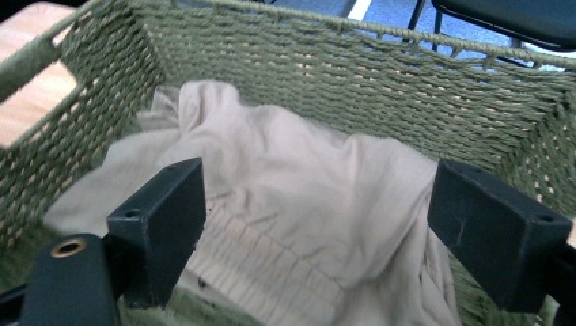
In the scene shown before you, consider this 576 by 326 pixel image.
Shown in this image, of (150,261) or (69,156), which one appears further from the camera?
(69,156)

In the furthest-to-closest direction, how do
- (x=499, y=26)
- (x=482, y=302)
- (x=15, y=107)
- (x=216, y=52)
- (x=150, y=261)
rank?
(x=499, y=26) → (x=15, y=107) → (x=216, y=52) → (x=482, y=302) → (x=150, y=261)

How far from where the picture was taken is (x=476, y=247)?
74 millimetres

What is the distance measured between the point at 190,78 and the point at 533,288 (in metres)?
0.348

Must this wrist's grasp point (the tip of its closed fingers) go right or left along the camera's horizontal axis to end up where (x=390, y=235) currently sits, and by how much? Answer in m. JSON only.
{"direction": "right", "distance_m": 0.057}

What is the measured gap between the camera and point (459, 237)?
0.080 m

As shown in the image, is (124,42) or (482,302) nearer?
(482,302)

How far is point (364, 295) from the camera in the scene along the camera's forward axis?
197 millimetres

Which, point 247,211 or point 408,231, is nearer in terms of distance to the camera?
point 408,231

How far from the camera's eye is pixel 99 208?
235 mm

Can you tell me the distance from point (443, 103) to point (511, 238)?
0.645ft

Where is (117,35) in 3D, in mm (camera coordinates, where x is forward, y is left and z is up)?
(286, 166, 124)

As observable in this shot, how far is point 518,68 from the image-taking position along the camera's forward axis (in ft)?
0.631

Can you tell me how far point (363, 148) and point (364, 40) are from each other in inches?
3.42

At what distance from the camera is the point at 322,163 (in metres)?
0.257

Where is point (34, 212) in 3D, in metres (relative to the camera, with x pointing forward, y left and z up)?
(0.265, 0.228, -0.045)

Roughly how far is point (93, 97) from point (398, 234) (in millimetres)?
297

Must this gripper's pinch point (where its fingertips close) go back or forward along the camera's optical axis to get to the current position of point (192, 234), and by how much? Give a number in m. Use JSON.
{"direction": "back", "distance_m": 0.029}

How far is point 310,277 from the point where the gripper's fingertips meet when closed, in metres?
0.105

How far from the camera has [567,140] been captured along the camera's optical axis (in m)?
0.178

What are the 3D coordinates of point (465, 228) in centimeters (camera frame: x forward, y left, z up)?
(7.8, -4.7, -1.8)

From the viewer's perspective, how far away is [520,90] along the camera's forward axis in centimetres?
20.2

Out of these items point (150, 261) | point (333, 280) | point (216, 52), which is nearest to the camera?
point (150, 261)

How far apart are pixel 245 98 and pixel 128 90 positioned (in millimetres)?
125

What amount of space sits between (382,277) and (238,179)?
0.435 feet

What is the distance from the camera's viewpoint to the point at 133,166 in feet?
0.822

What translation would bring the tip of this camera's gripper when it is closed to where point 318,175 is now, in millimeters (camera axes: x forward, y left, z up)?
(143, -18, -5)
